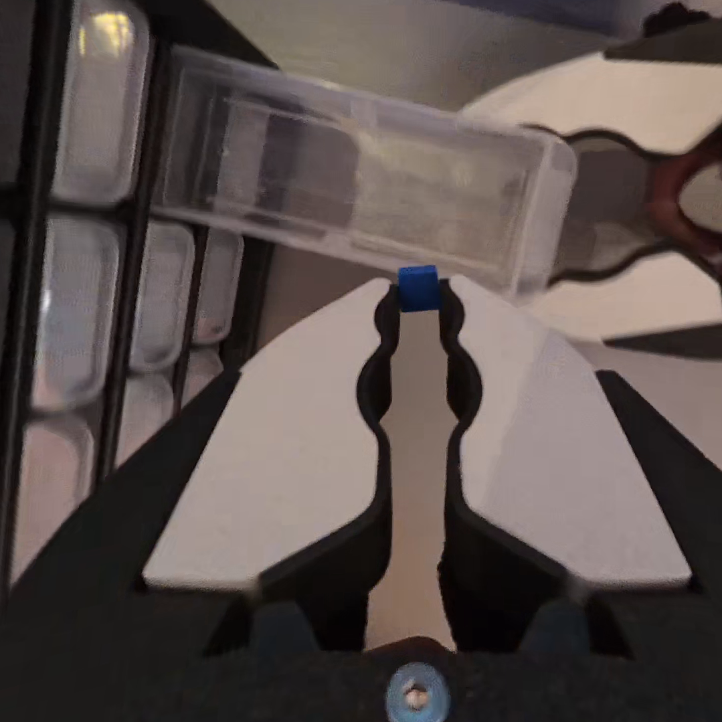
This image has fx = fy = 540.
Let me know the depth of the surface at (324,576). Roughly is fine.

Looks like 7 cm.

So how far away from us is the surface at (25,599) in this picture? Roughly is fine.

7 cm or so.

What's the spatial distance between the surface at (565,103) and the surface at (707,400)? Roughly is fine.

19 cm or so.

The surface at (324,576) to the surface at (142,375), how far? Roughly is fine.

Roughly 17 cm.

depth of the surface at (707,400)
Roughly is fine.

Roughly 27 cm from the viewpoint.

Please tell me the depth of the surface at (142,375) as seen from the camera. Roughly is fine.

22 cm from the camera.

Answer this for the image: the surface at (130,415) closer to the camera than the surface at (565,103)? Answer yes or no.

No.

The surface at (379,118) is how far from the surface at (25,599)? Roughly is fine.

approx 17 cm

